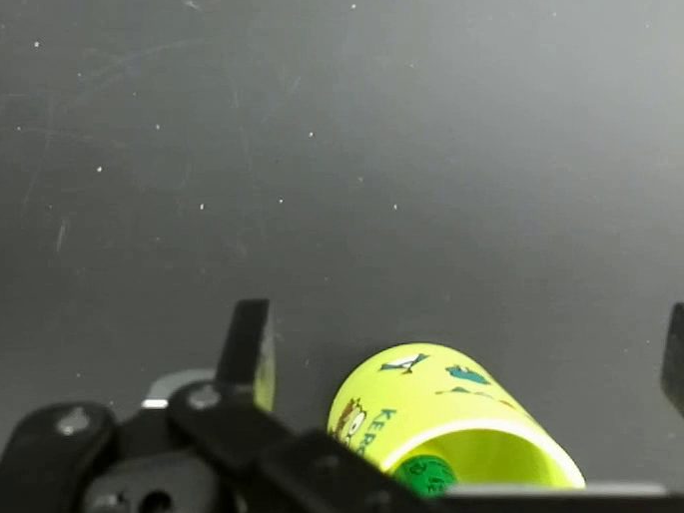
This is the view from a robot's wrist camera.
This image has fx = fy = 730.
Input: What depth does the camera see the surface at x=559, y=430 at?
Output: 354 millimetres.
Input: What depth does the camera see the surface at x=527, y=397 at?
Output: 349 millimetres.
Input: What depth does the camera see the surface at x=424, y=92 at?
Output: 318 millimetres.
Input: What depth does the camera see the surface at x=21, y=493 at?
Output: 93 millimetres.
